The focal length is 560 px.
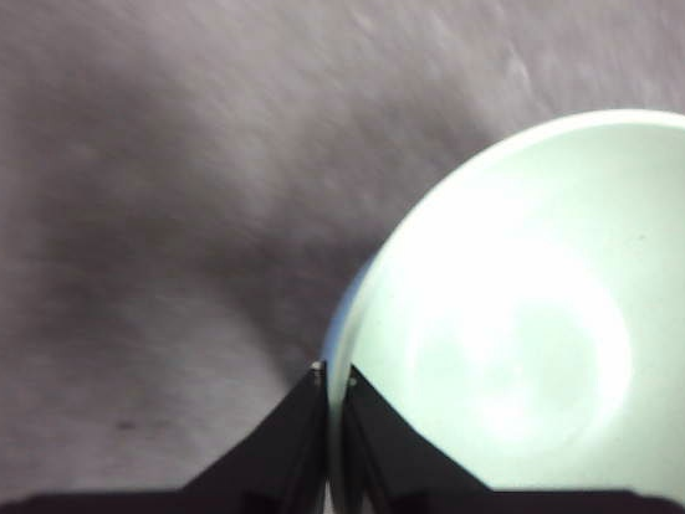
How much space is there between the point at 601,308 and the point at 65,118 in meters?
0.21

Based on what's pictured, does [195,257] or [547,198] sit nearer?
[547,198]

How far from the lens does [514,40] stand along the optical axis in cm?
27.9

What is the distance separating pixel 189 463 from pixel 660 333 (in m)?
0.16

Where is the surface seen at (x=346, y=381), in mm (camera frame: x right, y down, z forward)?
(1, 26, 115)

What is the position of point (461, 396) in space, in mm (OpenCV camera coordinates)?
(36, 43, 172)

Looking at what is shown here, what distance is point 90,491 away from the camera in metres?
0.20

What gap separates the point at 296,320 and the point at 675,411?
0.13 m

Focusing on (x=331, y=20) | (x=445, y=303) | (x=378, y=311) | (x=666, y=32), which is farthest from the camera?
(x=666, y=32)

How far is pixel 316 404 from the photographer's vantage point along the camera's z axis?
4.24 inches

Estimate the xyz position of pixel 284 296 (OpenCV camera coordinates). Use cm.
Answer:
(-2.4, 1.6, 22.6)

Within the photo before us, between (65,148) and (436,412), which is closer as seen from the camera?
(436,412)

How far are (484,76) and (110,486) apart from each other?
0.23 meters

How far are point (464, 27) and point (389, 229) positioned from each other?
0.11m

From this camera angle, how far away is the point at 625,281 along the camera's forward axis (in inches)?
6.72

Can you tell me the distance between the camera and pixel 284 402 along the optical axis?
0.11m

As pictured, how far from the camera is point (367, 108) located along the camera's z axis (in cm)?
25.4

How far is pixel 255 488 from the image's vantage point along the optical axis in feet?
0.25

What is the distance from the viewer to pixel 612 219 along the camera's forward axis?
0.16 m

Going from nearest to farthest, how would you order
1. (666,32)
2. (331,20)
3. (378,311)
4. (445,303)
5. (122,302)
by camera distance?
1. (378,311)
2. (445,303)
3. (122,302)
4. (331,20)
5. (666,32)

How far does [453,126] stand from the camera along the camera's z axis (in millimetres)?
262
